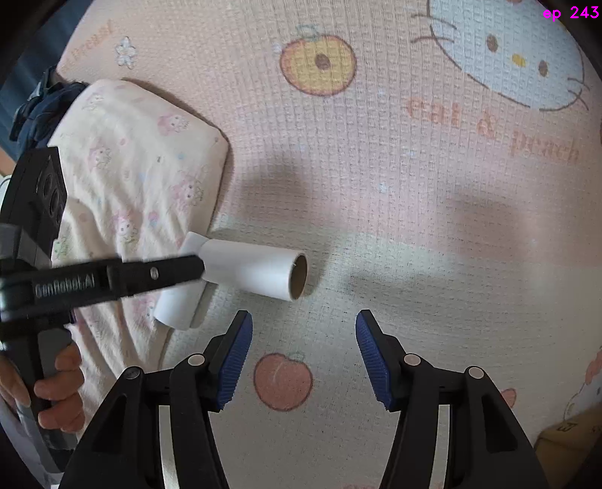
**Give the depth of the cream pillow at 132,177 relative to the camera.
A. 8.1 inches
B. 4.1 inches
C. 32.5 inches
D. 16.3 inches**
A. 8.1 inches

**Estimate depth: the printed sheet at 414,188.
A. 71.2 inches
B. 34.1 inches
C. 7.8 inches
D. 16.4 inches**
C. 7.8 inches

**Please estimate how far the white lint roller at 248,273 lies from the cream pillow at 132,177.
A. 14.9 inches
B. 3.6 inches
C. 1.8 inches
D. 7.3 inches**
D. 7.3 inches

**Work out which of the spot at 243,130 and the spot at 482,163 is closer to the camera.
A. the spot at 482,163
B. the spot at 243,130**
A. the spot at 482,163

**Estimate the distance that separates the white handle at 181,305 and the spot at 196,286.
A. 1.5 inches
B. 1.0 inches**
B. 1.0 inches

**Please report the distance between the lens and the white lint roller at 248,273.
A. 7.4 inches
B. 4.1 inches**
A. 7.4 inches

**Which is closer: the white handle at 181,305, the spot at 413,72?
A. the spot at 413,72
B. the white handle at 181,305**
A. the spot at 413,72

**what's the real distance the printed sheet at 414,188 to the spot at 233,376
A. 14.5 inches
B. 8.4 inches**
B. 8.4 inches

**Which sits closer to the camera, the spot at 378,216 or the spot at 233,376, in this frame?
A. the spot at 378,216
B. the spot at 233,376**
B. the spot at 233,376

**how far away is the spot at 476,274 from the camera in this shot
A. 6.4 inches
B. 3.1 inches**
A. 6.4 inches

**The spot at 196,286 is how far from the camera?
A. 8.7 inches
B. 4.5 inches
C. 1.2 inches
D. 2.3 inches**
A. 8.7 inches

